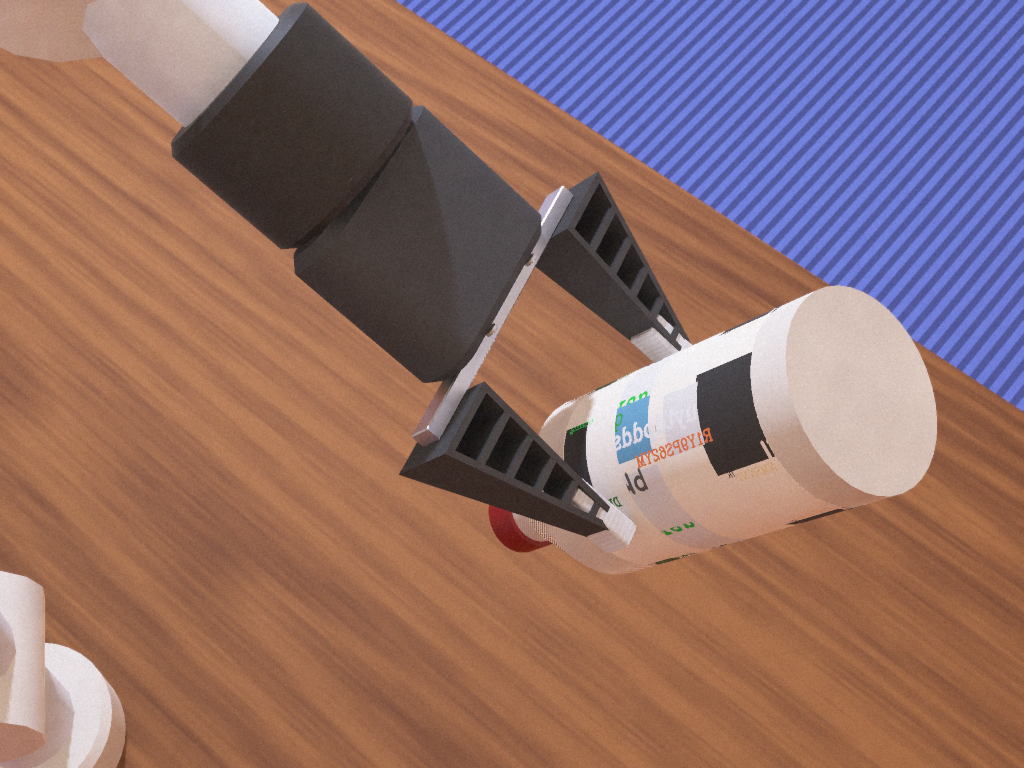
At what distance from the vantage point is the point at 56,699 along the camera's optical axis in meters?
0.66

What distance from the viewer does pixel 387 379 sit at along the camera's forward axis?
2.670 ft

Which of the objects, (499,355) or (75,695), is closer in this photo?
(75,695)

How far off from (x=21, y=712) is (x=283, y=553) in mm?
190

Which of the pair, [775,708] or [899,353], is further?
[775,708]

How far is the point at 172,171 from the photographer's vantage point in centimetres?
88.3

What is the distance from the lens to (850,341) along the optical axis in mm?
474

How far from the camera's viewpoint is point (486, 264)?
0.50m

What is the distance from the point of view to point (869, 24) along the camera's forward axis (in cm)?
201.7

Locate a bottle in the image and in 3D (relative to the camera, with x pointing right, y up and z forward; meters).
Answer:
[746, 433], at (0.073, -0.015, 0.465)

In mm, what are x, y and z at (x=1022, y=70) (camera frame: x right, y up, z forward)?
(674, 414, 1975)

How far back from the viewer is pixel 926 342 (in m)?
1.78

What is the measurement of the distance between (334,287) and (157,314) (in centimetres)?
38.8

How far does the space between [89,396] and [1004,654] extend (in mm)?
493

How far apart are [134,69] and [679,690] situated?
16.32 inches

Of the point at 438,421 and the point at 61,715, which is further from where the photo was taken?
the point at 61,715

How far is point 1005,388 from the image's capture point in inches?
68.75

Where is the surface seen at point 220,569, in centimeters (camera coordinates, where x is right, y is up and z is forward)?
(-14.8, -9.4, 76.2)
